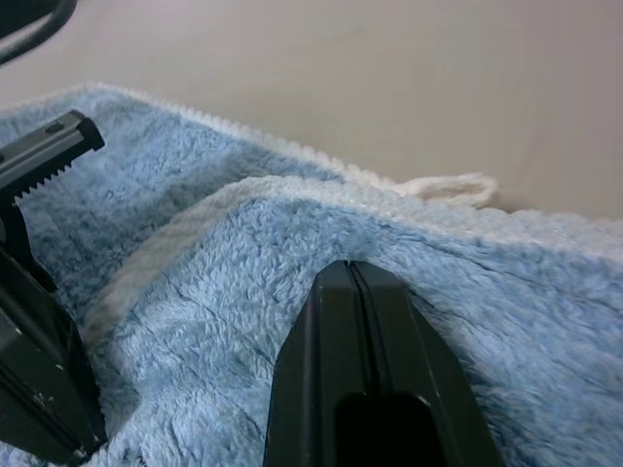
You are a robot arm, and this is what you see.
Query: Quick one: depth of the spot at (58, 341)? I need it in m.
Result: 0.095 m
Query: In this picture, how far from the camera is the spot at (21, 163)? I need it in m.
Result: 0.116 m
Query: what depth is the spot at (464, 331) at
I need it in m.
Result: 0.081 m
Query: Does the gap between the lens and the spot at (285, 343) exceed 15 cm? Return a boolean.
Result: false
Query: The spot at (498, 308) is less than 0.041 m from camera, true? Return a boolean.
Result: false
